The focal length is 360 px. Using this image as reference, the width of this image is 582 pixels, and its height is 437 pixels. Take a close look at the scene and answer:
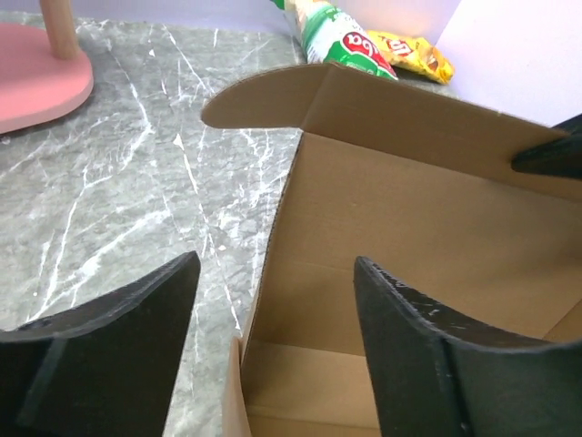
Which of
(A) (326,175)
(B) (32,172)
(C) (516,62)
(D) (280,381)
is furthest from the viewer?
(C) (516,62)

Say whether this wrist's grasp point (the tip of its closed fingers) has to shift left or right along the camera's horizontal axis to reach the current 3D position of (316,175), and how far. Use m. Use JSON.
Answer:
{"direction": "right", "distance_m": 0.021}

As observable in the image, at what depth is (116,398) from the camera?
3.28 inches

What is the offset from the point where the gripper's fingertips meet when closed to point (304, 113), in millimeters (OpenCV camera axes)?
(13, -72, 31)

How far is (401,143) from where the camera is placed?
0.194 meters

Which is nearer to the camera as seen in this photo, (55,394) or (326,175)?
(55,394)

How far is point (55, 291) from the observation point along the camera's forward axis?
0.980ft

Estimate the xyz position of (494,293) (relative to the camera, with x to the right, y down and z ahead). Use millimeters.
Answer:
(156, 56, 269)

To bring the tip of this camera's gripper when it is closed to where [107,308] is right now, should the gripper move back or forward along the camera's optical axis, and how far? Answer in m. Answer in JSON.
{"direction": "back", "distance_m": 0.061}

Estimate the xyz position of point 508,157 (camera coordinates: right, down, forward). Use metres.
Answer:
(0.118, -0.034, 0.189)

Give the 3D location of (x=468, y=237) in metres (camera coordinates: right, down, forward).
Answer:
(0.122, 0.011, 0.240)

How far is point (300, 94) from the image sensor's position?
163 millimetres

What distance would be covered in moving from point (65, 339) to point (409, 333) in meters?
0.072

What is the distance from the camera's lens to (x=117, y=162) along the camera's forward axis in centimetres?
39.7

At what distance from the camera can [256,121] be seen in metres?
0.179

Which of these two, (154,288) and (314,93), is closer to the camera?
(154,288)

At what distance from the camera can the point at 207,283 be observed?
13.43 inches

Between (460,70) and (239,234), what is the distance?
682 millimetres

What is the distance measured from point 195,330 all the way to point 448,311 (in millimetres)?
264

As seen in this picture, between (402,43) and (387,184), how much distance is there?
619 millimetres

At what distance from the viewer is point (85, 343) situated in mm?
70

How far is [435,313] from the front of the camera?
0.087 meters

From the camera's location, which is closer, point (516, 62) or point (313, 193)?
point (313, 193)

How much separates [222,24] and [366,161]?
566 millimetres

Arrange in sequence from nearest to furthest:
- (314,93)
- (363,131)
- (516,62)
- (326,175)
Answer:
(314,93) → (363,131) → (326,175) → (516,62)

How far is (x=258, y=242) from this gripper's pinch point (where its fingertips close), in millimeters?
237

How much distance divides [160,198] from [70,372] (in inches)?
13.26
